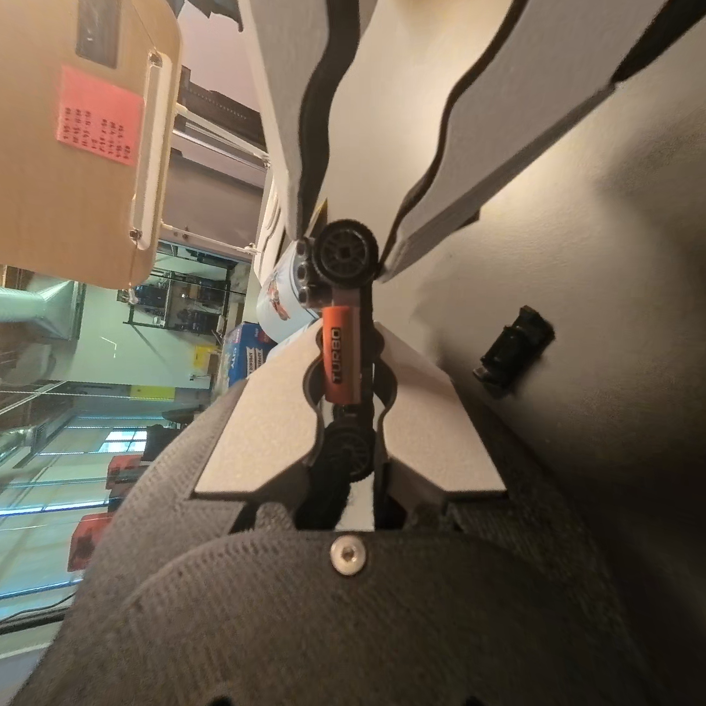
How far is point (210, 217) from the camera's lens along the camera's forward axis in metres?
3.622

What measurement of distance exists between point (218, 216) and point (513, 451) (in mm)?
4331

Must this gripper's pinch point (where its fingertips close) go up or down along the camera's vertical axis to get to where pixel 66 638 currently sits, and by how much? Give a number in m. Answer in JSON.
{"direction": "down", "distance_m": 0.058}

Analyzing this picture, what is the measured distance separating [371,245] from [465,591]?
0.274ft

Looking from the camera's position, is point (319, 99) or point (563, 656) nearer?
point (563, 656)

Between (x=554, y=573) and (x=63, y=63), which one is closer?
(x=554, y=573)

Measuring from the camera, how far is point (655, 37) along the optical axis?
0.045 m

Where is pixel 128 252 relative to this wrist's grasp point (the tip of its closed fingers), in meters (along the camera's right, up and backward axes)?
(-0.290, 0.114, -0.230)

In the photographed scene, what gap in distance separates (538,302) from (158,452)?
12.898ft

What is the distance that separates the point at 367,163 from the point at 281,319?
0.497ft

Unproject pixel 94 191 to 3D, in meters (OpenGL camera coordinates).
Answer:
(-0.315, 0.197, -0.361)

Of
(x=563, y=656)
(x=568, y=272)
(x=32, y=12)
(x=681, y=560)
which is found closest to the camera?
(x=563, y=656)

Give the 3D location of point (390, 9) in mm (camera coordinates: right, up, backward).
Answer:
(29, 261, -225)

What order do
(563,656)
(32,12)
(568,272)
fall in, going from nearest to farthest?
(563,656) < (568,272) < (32,12)

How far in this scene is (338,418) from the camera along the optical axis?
0.102 metres

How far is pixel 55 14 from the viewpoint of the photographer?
1.043 ft

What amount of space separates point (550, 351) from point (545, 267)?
29 mm

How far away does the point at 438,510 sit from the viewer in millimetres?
61

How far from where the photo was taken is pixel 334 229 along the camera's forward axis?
3.55 inches

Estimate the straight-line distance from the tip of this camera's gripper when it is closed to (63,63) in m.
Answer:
0.478

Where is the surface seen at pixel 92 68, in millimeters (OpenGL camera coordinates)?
(-294, 320, -334)

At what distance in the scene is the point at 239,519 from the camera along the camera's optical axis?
0.059 meters

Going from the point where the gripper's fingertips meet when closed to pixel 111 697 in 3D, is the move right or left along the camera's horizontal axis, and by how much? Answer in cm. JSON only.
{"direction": "left", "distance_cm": 3.0}

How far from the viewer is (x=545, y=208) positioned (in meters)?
0.104

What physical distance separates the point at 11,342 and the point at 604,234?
22.586 ft

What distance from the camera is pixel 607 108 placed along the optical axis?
0.300 feet

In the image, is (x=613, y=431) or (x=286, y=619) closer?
(x=286, y=619)
